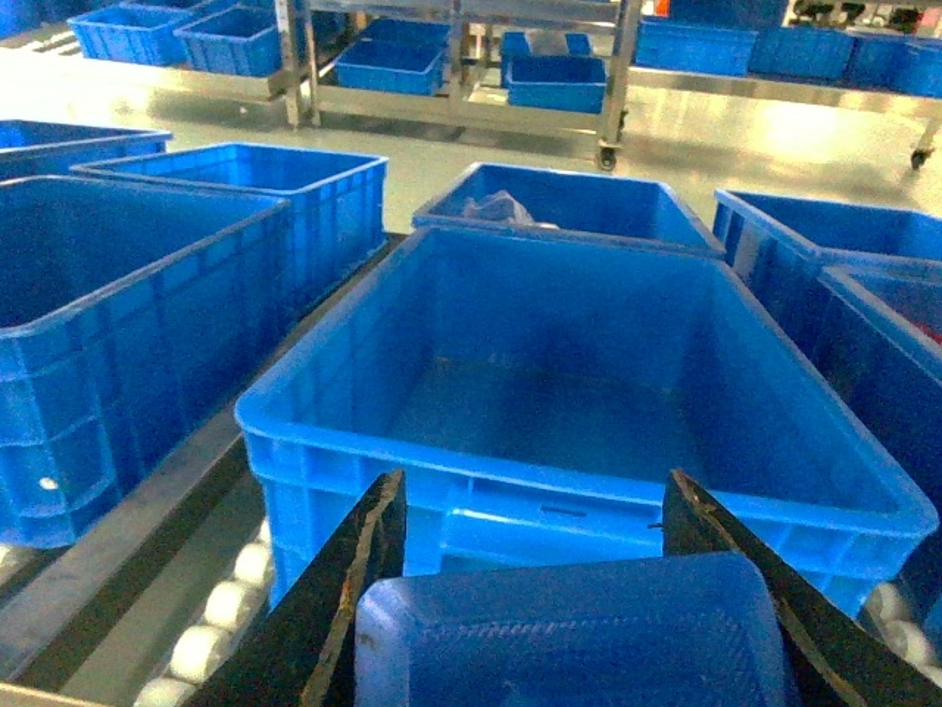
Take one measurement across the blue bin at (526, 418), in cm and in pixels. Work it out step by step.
True size ≈ 32.6 cm
Endpoints: (236, 413), (861, 424)
Apparent size = √((861 − 236)² + (424 − 413)²) = 625 px
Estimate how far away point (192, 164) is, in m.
1.005
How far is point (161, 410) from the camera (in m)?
0.482
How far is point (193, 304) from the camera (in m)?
0.517
